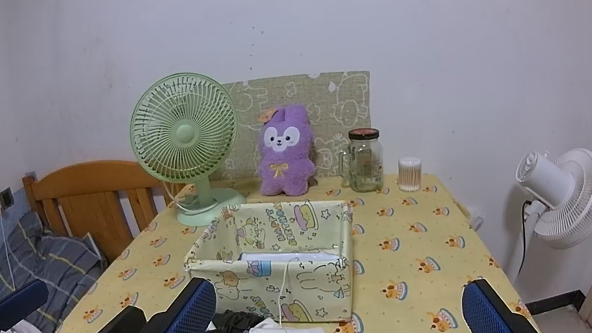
Would the right arm have the shorter reach to the white floor fan, if arms stood at the photo's left and right edges?
yes

Which of the purple plush or the white floor fan does not have the other one to its right, from the camera's view?
the white floor fan

